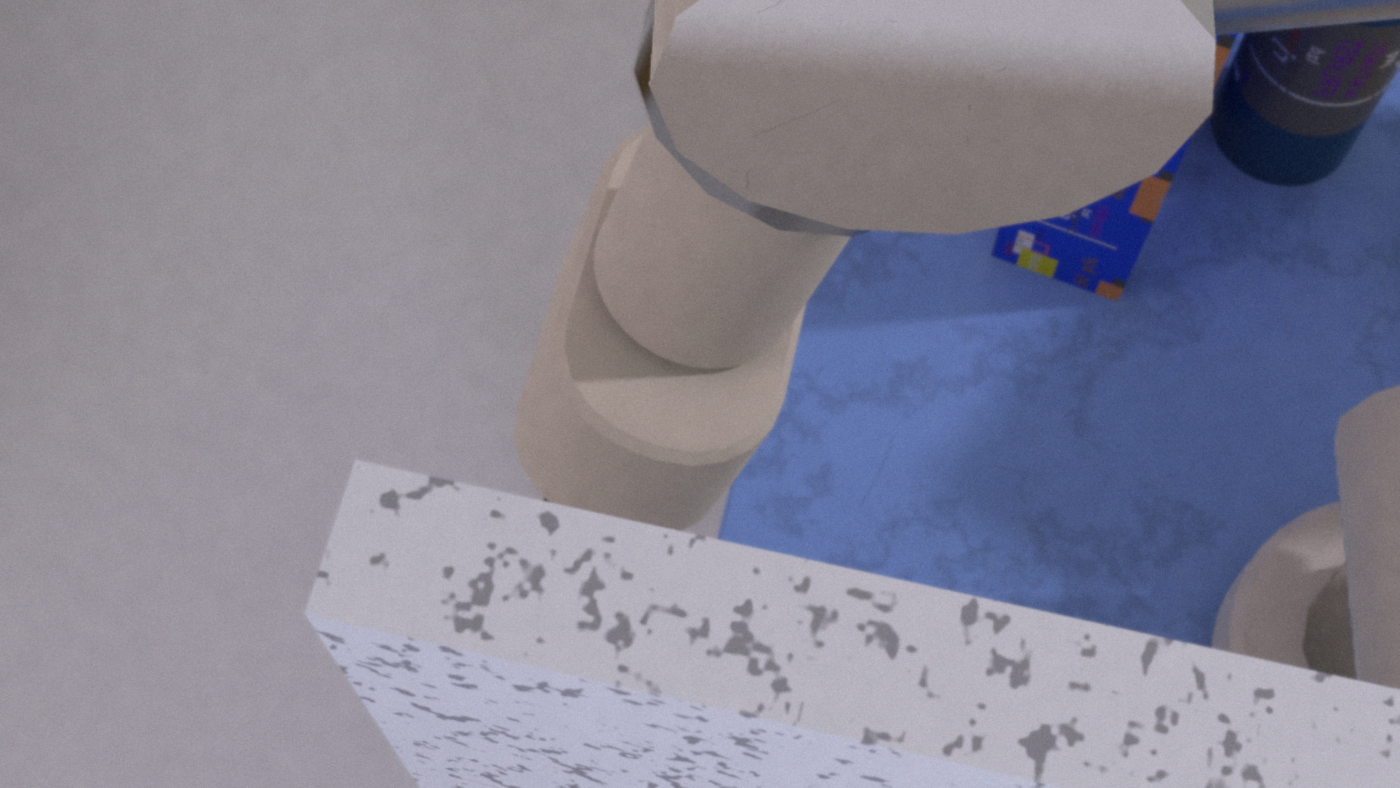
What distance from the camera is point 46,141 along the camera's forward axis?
1.844 meters

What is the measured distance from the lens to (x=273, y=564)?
1.667m

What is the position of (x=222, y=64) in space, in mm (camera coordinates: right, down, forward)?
(-479, -330, 1880)

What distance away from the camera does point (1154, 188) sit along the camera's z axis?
0.685m

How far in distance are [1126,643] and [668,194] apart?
0.656 feet

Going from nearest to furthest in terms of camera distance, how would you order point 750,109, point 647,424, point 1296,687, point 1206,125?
1. point 1296,687
2. point 750,109
3. point 647,424
4. point 1206,125

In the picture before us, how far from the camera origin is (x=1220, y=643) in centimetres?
69.0

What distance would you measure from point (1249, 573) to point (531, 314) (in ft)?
3.766

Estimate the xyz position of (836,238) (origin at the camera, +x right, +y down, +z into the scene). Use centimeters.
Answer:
(2.9, -3.3, 39.9)

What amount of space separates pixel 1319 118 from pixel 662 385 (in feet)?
1.335

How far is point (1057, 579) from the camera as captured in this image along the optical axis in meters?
0.718

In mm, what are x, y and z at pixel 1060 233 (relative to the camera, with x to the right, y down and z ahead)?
(142, -63, 737)

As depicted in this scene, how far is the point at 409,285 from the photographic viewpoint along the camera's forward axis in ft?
5.835

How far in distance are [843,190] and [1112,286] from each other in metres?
0.443

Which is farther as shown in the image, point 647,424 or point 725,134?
point 647,424

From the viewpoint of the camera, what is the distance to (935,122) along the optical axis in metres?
0.314

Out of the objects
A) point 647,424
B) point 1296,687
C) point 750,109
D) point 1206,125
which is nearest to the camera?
point 1296,687

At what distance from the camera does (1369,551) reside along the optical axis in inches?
22.80

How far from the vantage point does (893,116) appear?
313 millimetres

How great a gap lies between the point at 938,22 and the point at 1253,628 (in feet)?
1.450

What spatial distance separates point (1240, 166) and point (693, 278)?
1.472ft

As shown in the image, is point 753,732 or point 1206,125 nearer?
point 753,732
